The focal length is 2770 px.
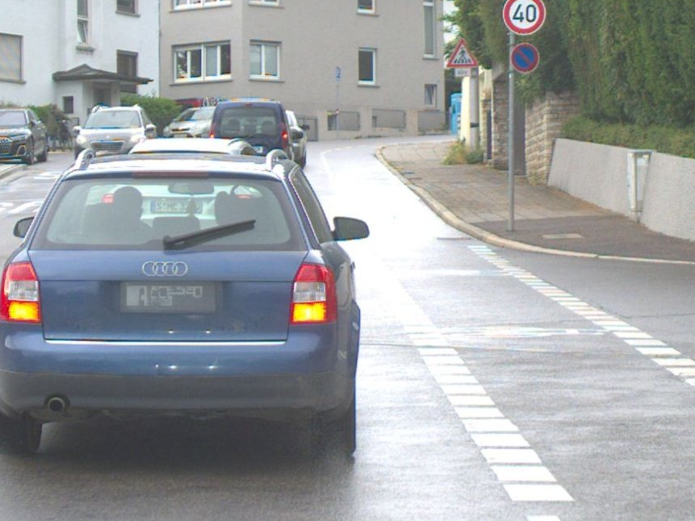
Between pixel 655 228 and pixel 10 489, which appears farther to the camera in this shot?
pixel 655 228

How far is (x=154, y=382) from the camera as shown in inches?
463

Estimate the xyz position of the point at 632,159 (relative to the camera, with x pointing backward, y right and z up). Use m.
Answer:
(-43.99, 4.51, 1.60)

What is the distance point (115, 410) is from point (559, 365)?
23.8 ft

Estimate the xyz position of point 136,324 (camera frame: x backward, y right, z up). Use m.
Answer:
(-11.78, -0.90, -0.27)

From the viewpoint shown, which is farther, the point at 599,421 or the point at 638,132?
the point at 638,132

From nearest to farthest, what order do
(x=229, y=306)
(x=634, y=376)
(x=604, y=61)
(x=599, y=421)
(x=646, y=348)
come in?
1. (x=229, y=306)
2. (x=599, y=421)
3. (x=634, y=376)
4. (x=646, y=348)
5. (x=604, y=61)

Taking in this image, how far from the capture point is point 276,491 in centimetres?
1214

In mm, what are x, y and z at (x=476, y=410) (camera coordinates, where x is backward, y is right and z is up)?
(-15754, 729, -848)

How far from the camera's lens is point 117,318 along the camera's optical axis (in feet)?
38.0

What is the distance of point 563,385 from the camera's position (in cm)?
1756

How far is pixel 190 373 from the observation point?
38.8 ft

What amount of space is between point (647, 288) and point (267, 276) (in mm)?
16726

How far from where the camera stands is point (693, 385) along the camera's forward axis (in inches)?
688

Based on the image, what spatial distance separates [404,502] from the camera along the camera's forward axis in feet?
39.1

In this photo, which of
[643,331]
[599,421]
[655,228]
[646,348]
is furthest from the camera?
[655,228]

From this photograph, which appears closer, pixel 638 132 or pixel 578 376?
pixel 578 376

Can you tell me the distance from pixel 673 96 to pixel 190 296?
104ft

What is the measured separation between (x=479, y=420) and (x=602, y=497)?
3134 mm

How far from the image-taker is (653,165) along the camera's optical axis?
39.1 m

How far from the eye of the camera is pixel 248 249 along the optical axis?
1208 centimetres

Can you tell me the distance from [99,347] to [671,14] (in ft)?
92.7

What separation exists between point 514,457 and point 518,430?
4.00ft
